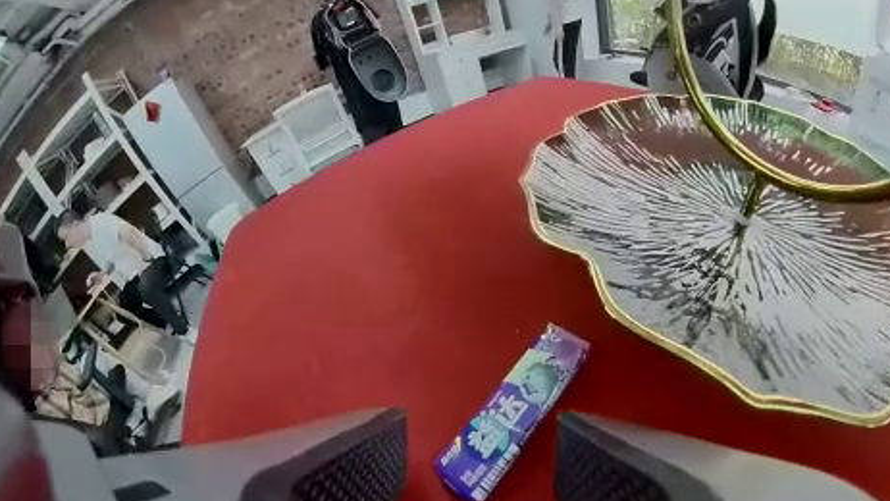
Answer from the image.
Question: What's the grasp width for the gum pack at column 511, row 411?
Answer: 2.1 cm

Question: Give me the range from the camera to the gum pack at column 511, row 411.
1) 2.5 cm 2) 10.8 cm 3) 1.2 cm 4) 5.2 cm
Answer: 2

